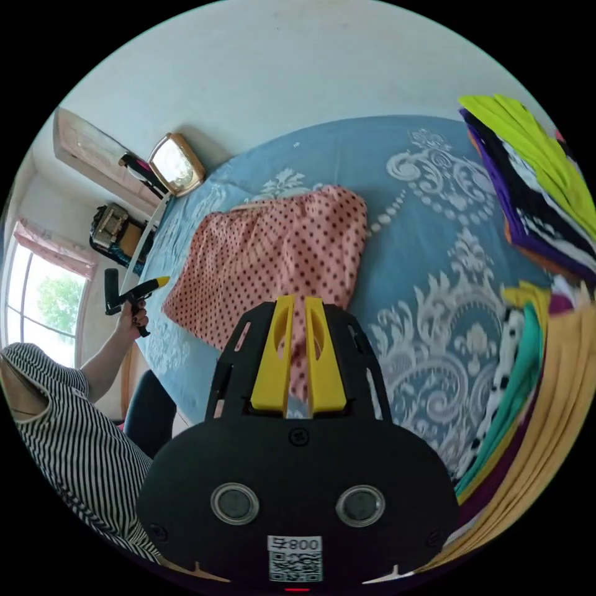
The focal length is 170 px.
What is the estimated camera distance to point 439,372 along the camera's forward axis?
0.18 meters

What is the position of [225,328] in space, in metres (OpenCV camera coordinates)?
(-0.167, 0.057, 0.362)

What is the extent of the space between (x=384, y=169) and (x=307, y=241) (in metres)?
0.27

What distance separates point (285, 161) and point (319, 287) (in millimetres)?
493

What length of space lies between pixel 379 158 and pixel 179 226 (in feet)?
3.17

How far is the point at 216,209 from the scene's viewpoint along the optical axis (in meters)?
0.58

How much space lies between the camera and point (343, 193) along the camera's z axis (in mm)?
283

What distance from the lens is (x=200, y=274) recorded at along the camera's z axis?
0.48 metres

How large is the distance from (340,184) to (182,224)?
0.83 metres

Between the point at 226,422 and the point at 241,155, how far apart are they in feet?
3.43

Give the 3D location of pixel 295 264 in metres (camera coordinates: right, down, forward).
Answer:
(-0.010, -0.067, 0.299)

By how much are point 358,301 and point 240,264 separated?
28.0cm

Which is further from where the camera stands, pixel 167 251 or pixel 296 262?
pixel 167 251

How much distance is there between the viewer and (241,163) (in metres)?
0.63

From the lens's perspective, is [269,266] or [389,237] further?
[269,266]

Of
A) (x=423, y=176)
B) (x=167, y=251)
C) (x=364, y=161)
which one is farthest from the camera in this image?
(x=167, y=251)

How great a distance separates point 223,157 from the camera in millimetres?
725

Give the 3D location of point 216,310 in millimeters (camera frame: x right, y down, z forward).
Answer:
(-203, 17, 391)

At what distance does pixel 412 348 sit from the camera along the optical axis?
0.21 meters

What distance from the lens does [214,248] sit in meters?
0.48

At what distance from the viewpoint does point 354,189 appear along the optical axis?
0.32 meters

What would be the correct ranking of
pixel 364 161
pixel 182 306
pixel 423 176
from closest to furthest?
1. pixel 423 176
2. pixel 364 161
3. pixel 182 306

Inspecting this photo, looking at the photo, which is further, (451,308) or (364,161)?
(364,161)
